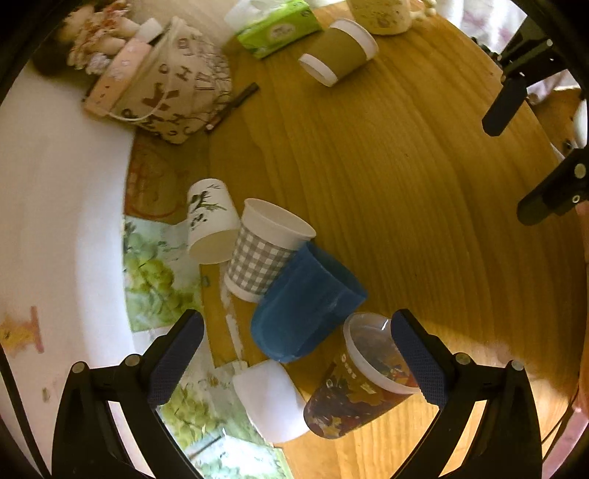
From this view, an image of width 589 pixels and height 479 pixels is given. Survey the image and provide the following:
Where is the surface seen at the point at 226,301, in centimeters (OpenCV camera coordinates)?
(-9.4, 7.6, 29.9)

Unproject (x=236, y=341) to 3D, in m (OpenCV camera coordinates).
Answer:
(-0.080, 0.131, 0.288)

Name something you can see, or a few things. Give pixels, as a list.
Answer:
- small sticker (22, 332)
- white wall (55, 221)

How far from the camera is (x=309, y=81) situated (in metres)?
0.241

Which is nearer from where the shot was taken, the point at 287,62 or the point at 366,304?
the point at 366,304

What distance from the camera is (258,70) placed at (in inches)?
11.23

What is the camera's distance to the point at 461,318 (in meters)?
0.156

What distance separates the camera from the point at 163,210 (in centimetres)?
31.4

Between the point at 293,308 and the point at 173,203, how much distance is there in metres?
0.282

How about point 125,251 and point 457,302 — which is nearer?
point 457,302

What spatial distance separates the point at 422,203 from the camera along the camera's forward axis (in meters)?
0.181

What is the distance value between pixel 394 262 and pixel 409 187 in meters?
0.071

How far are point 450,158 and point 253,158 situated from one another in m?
0.228

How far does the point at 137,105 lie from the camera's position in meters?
0.212

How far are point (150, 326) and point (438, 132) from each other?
1.358ft

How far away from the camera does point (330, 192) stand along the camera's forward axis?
0.733 feet

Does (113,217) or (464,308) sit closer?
(464,308)

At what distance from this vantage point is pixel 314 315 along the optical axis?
17.2 cm
